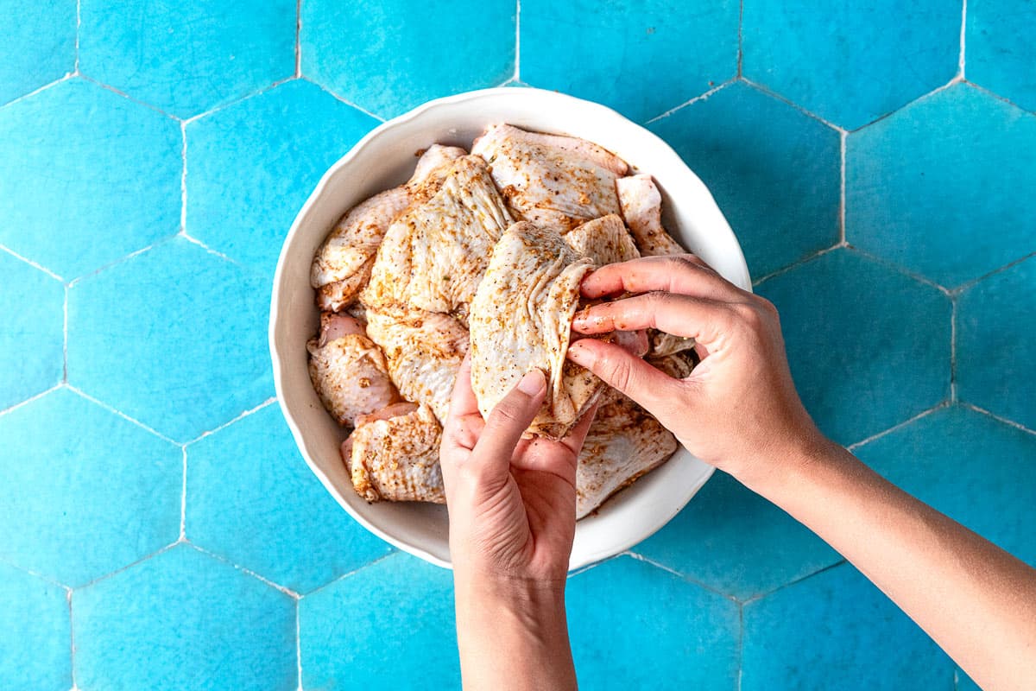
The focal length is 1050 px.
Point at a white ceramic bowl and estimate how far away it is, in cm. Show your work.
Location: (389, 171)
Endpoints: (398, 544), (551, 92)
Size in the image = √((551 − 398)² + (544 − 92)²) = 477 px
Actual size ≈ 30.6 cm
Distance = focal length × actual size / size in the image = 1050 × 30.6 / 477 = 67.4 cm
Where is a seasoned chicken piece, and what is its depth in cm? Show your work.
Location: (529, 326)
Endpoints: (523, 222), (540, 435)
Size in the image = √((540 − 523)² + (435 − 222)²) = 214 px
Actual size ≈ 12.3 cm
Distance = focal length × actual size / size in the image = 1050 × 12.3 / 214 = 60.4 cm
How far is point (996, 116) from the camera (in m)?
0.77
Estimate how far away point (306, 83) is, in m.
0.78
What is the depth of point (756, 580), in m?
0.78
